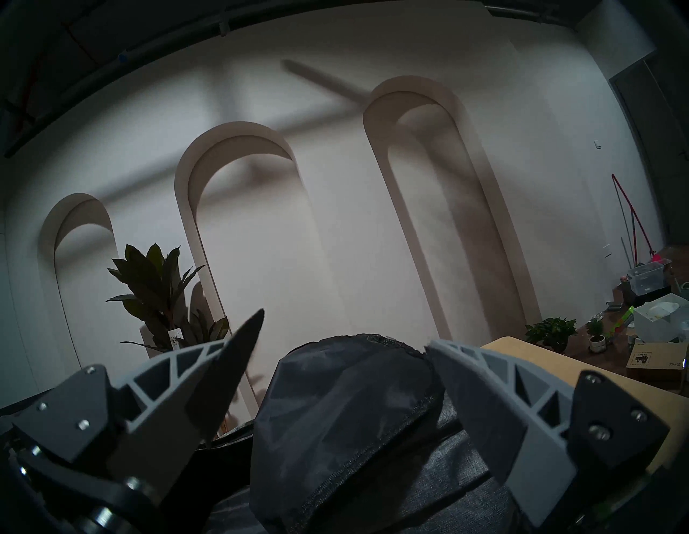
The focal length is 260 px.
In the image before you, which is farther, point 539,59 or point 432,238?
point 539,59

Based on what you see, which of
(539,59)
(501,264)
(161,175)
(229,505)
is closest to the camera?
(229,505)

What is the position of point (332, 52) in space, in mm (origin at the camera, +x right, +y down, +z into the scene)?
(-59, -1532, 1687)

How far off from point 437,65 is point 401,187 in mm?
989

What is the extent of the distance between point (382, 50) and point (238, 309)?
2125mm

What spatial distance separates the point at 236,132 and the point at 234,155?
15.7cm

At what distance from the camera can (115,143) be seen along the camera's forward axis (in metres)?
1.52

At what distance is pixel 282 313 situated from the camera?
176.7 cm

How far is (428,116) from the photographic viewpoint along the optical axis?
1.91 m

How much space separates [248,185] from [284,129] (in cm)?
45.3

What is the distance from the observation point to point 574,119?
2068 millimetres

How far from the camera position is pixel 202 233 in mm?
1745

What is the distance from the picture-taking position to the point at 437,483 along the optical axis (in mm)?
149

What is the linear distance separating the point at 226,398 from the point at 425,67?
2339mm

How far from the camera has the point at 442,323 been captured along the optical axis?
6.051ft

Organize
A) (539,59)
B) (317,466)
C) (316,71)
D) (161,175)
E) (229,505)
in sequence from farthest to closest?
(539,59) > (316,71) > (161,175) > (229,505) > (317,466)

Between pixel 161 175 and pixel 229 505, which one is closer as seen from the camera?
pixel 229 505

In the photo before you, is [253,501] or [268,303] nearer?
[253,501]

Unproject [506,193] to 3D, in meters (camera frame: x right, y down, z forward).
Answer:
(1.161, -0.511, 1.726)

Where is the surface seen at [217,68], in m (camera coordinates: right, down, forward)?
(-0.870, -1.391, 1.611)

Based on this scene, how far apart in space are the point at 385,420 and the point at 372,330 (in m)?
1.48

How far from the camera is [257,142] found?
180.1 cm

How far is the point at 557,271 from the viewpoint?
173.4cm
